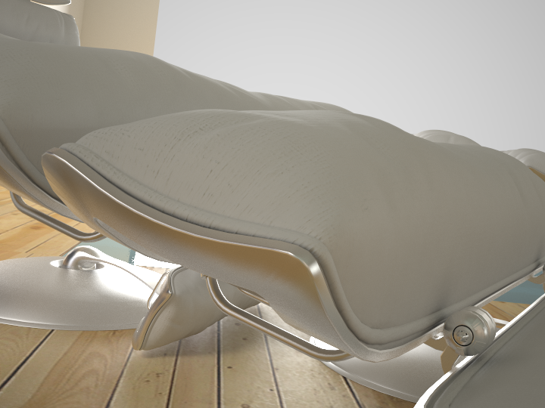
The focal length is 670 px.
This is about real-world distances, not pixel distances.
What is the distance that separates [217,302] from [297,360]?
0.92m

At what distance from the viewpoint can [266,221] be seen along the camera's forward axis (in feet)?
0.70

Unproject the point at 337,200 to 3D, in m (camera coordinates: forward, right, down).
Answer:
(0.22, 0.02, 0.00)

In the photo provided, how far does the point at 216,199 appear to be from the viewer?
0.22 metres

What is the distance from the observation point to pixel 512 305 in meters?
1.96

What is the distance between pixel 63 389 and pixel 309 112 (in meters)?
0.79

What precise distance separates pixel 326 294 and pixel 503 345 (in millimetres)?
182

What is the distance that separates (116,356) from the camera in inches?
44.8

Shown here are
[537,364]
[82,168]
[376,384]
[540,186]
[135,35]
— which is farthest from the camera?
[135,35]

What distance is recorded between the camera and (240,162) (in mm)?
228

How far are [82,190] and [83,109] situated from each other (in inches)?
3.4

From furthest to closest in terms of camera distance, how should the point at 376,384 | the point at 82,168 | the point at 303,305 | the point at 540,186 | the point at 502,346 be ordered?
1. the point at 376,384
2. the point at 540,186
3. the point at 502,346
4. the point at 82,168
5. the point at 303,305

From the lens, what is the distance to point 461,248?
1.10 ft

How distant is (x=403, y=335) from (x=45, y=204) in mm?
168

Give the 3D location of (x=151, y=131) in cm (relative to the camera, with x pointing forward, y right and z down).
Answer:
(25, -5, -3)

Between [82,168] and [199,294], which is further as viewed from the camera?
[199,294]

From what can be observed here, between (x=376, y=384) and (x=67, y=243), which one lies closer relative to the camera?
(x=376, y=384)

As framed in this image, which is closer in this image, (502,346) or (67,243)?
(502,346)

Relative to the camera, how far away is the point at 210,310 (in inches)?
47.8

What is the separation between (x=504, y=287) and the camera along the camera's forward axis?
45 centimetres

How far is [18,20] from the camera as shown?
155 centimetres

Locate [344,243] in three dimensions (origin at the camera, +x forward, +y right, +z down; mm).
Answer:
(210, 23, 12)

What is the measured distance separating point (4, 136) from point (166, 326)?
0.88m
